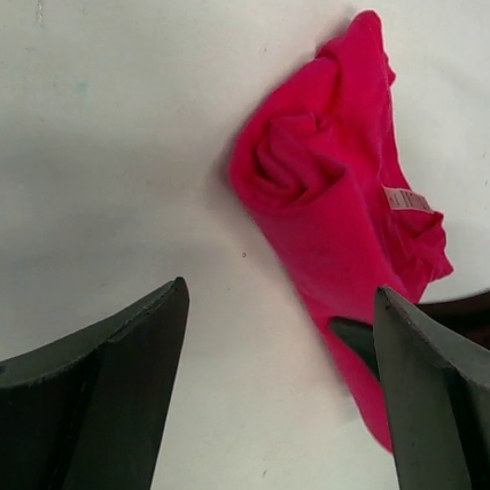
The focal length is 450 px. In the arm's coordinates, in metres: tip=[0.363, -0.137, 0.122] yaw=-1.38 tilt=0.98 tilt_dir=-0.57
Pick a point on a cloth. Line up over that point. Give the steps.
Cloth: at (318, 179)
Going straight down, the gripper lands at: (129, 237)
Error right in the picture ~ 0.092 m
Error up in the picture ~ 0.027 m
Picture right, in the arm's axes = (cos(yaw), sin(yaw)) = (cos(-1.38), sin(-1.38)) = (0.190, -0.982)
Picture up, in the arm's axes = (-sin(yaw), cos(yaw)) = (0.982, 0.190)
Move = error right * picture right + error up * picture up = 0.092 * (0.190, -0.982) + 0.027 * (0.982, 0.190) = (0.044, -0.085) m
New position = tip + move = (0.363, -0.137) + (0.044, -0.085) = (0.407, -0.222) m
Length of the move = sqrt(0.044**2 + (-0.085)**2) = 0.096 m
Lined up already (within 0.02 m)? 0.096 >= 0.02, so no
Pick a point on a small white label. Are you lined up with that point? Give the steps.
Small white label: at (403, 200)
Going straight down, the gripper lands at: (129, 237)
Error right in the picture ~ 0.220 m
Error up in the picture ~ 0.000 m
Picture right, in the arm's axes = (cos(yaw), sin(yaw)) = (cos(-1.38), sin(-1.38)) = (0.190, -0.982)
Picture up, in the arm's axes = (-sin(yaw), cos(yaw)) = (0.982, 0.190)
Move = error right * picture right + error up * picture up = 0.220 * (0.190, -0.982) + 0.000 * (0.982, 0.190) = (0.042, -0.216) m
New position = tip + move = (0.363, -0.137) + (0.042, -0.216) = (0.405, -0.353) m
Length of the move = sqrt(0.042**2 + (-0.216)**2) = 0.220 m
Lined up (within 0.02 m)? 0.220 >= 0.02, so no
